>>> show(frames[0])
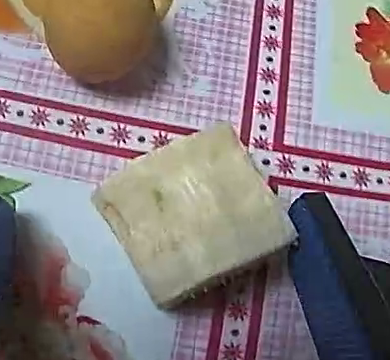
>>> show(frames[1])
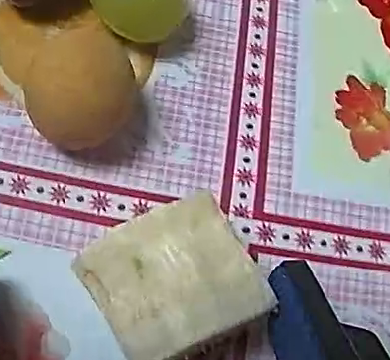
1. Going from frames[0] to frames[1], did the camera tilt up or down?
up
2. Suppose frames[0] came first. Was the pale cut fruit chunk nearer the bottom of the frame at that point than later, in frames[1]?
no
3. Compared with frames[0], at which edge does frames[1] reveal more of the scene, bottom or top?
top
